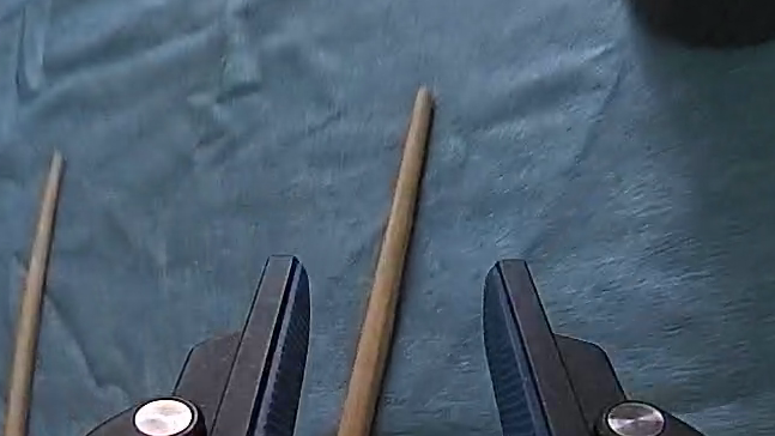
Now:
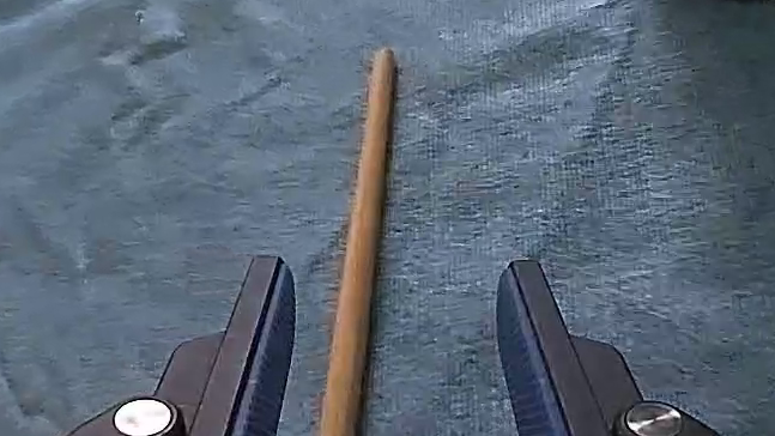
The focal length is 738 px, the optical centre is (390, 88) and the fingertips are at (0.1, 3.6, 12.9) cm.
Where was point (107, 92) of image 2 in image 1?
[193, 124]
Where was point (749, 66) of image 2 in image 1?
[712, 98]
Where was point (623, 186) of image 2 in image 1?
[606, 192]
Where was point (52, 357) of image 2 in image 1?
[128, 337]
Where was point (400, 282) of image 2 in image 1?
[425, 267]
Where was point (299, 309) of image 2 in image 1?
[343, 289]
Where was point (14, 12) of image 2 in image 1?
[110, 58]
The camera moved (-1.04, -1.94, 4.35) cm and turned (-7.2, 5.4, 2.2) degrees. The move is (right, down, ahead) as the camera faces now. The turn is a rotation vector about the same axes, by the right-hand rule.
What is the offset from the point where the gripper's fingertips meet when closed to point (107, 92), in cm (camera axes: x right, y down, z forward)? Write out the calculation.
In image 1: (193, 124)
Lens distortion: small
With the camera's turn undone = (193, 124) rotated by (7.2, -5.4, -2.2) degrees = (116, 40)
Parallax in y = 40 - 92 = -52 px
Pixels from centre = 40 - 88 = -48 px
Depth = (focal length * move down - pixels from centre * move ahead) / parallax = (738 * (-1.94) - (-48) * 4.35) / (-52) = (-1431.72 - (-208.8)) / (-52) = -1222.92 / (-52) = 23.5 cm
Right of the camera ~ -9.5 cm
Down from the camera ~ 0.1 cm
From the fingertips = (right, down, depth) - fingertips = (-9.5, 0.1, 23.5) - (0.1, 3.6, 12.9) = (-9.6, -3.5, 10.6) cm
Would the fingertips close on that exact spot? no
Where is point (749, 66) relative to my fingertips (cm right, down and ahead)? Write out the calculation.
In image 1: (712, 98)
Lens distortion: noticeable, but triangulation still works here
With the camera's turn undone = (712, 98) rotated by (7.2, -5.4, -2.2) degrees = (633, -5)
Parallax in x = 633 - 749 = -116 px
Pixels from centre = 633 - 390 = 243 px
Depth = (focal length * move right - pixels from centre * move ahead) / parallax = (738 * (-1.04) - 243 * 4.35) / (-116) = (-767.52 - 1057.05) / (-116) = -1824.57 / (-116) = 15.7 cm
Right of the camera ~ 8.3 cm
Down from the camera ~ -0.5 cm
From the fingertips = (right, down, depth) - fingertips = (8.3, -0.5, 15.7) - (0.1, 3.6, 12.9) = (8.2, -4.1, 2.8) cm
Would the fingertips close on that exact spot? no
